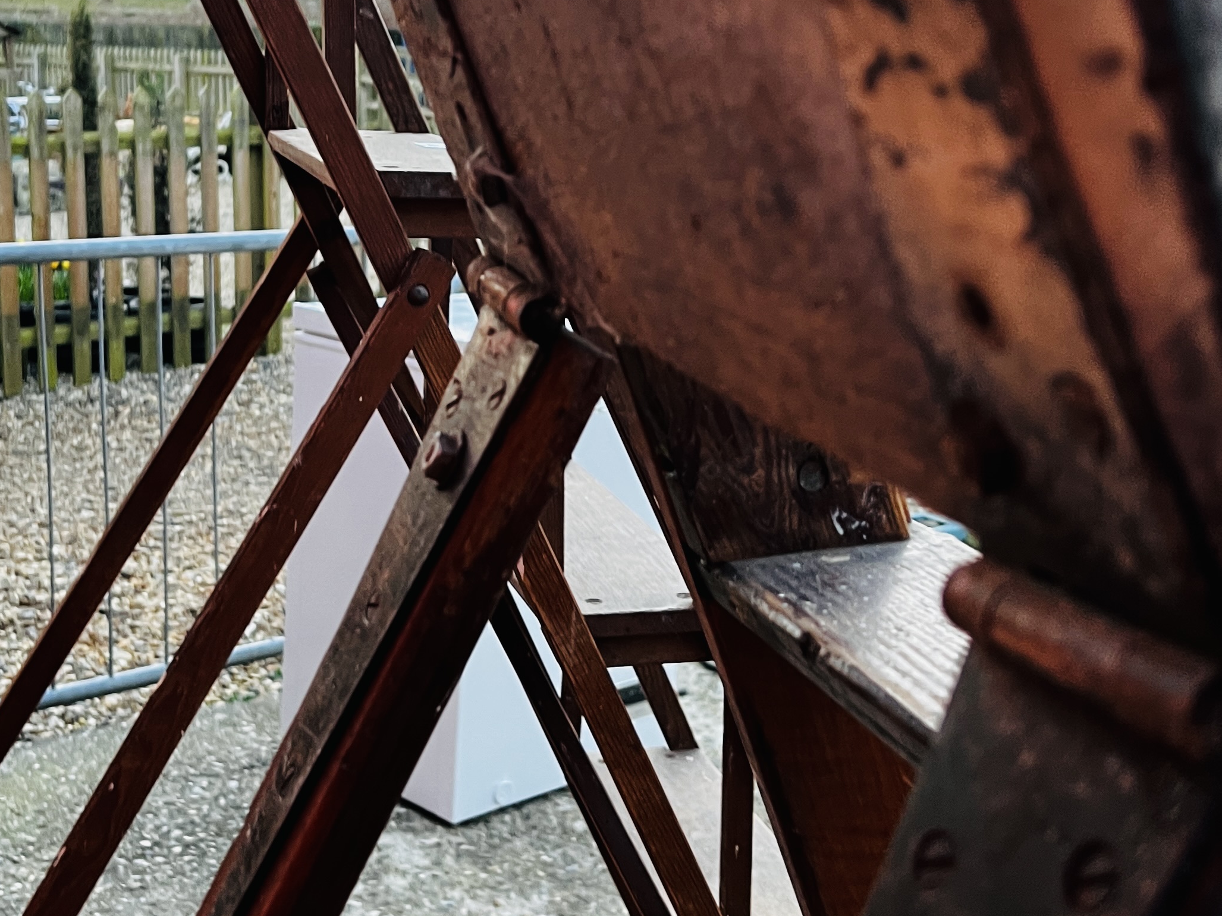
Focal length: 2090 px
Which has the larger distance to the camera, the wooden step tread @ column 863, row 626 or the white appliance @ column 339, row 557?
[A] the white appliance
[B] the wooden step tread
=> [A] the white appliance
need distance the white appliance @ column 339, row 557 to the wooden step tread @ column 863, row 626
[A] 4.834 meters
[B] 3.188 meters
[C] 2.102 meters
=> [C] 2.102 meters
